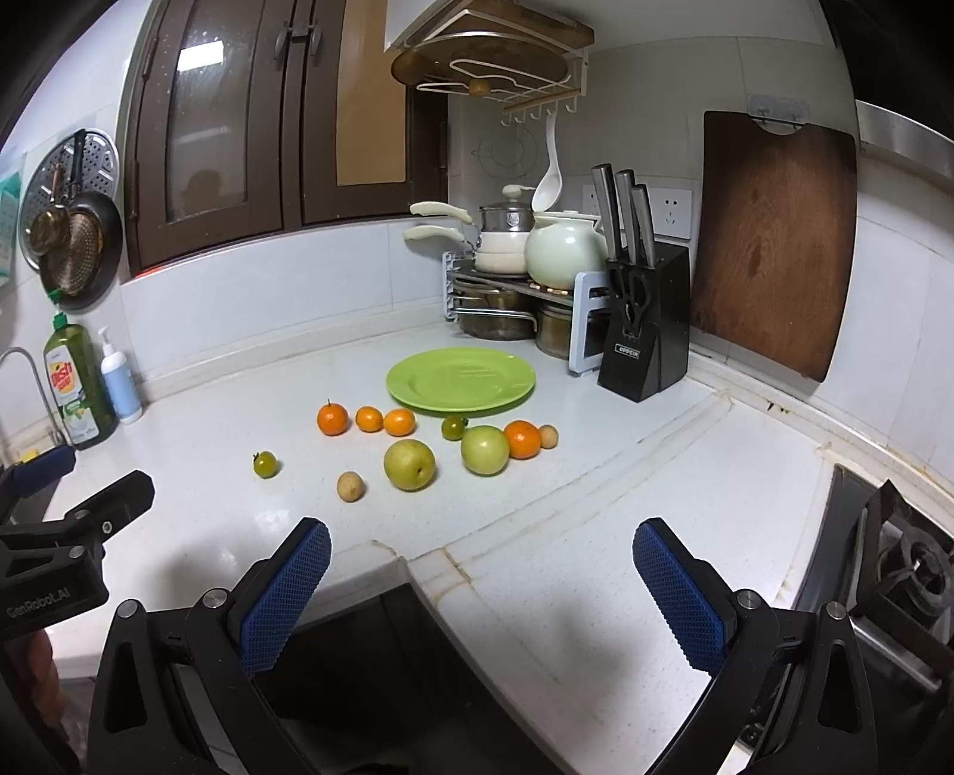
> Splitting the image down the middle and listing items per half, on which half's list, left or right, does the knife block near (644,362) not appear?
[1] right
[2] left
2
> A graduated filter darkens the photo progressively toward its bottom edge. Which of the teapot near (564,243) or the knife block near (644,362) gets darkened more?
[1] the knife block
[2] the teapot
1
> Suppose the photo is turned upside down. Does the teapot end up nearer the top than the knife block near (644,362)?
[1] no
[2] yes
1
> If the knife block near (644,362) were nudged slightly to the right in the image, would the gap between it and the green apple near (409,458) in the photo shrink?
[1] no
[2] yes
1
> From the camera's view, does putting your hand on the left side of the green apple and pushing move the green apple toward the teapot?
[1] yes
[2] no
1
> When the wooden cutting board near (756,243) is dragged toward the photo's centre, which side of it trails, left or right?
[1] right
[2] left
1
